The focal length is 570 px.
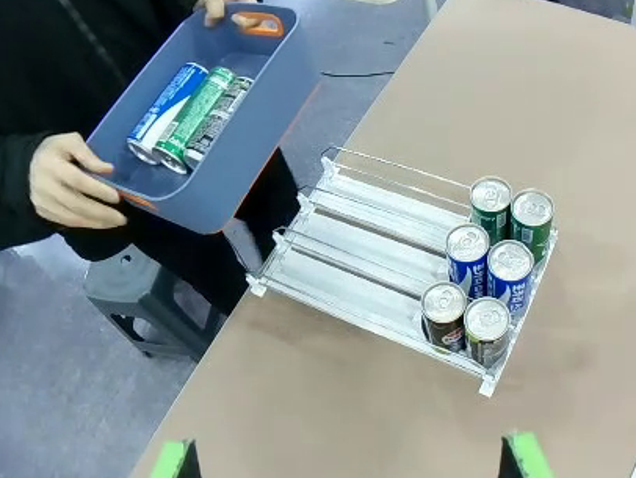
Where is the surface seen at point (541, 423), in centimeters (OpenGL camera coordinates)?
(27.8, -22.9, -63.7)

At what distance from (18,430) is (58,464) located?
0.847ft

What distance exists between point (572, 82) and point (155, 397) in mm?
1569

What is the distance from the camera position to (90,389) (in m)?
1.871

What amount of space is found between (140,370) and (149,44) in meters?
1.360

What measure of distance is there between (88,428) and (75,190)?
1.496 m

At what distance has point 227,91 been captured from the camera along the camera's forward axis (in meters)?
0.728

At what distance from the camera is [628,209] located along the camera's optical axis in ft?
2.434

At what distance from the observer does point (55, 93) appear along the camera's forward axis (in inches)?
27.46

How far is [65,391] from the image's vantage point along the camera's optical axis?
1.890m

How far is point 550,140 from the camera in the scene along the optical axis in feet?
2.736

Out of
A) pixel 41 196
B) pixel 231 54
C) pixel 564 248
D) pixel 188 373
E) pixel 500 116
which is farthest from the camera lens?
pixel 188 373

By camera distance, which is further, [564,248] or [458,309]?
[564,248]

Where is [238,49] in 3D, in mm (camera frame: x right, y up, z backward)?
(-118, 279, -791)

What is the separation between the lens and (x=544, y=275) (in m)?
0.732

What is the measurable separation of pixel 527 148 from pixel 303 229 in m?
0.376

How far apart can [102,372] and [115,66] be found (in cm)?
144.7

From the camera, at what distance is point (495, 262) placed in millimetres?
607

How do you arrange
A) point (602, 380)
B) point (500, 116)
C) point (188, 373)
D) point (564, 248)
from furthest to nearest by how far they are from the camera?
point (188, 373), point (500, 116), point (564, 248), point (602, 380)

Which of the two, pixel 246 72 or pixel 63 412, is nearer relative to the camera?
pixel 246 72

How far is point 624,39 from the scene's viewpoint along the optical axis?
0.903 meters

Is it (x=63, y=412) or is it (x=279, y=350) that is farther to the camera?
(x=63, y=412)

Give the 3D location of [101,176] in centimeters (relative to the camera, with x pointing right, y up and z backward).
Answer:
(-26.4, 7.8, -64.8)
